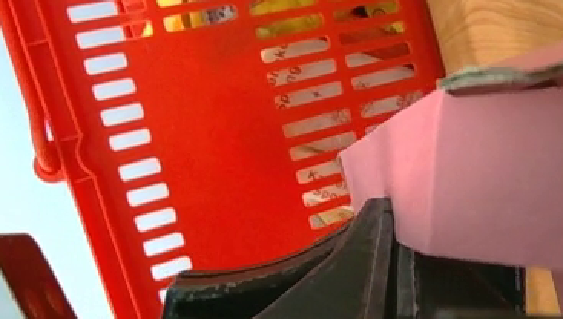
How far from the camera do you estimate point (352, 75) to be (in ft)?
1.365

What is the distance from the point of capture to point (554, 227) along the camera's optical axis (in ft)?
0.307

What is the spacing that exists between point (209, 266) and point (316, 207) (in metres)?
0.074

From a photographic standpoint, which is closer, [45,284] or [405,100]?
[45,284]

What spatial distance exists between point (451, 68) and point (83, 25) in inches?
8.67

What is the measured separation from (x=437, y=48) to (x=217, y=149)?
156 millimetres

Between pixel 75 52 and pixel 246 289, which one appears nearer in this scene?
pixel 246 289

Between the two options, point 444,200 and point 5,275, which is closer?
point 444,200

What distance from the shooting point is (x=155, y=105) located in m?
0.407

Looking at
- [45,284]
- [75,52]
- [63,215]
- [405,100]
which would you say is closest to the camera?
[45,284]

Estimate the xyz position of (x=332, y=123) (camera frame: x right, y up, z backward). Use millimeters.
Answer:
(34, 23, -422)

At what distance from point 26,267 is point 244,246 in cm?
22.8

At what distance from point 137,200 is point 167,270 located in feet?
0.153

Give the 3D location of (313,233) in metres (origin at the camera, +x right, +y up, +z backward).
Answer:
(0.022, -0.047, -0.423)

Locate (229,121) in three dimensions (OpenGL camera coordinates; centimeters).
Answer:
(-3.0, 2.3, -41.2)

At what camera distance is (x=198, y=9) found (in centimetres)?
40.7

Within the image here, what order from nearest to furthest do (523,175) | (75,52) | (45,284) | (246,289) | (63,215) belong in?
(523,175)
(246,289)
(45,284)
(75,52)
(63,215)

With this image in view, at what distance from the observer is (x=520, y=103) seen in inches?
3.58

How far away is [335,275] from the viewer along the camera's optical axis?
9.7cm

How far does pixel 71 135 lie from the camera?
0.399 m

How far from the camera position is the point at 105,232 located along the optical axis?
0.405 m

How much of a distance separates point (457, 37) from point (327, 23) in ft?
0.282

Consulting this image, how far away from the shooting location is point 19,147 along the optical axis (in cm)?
76.8
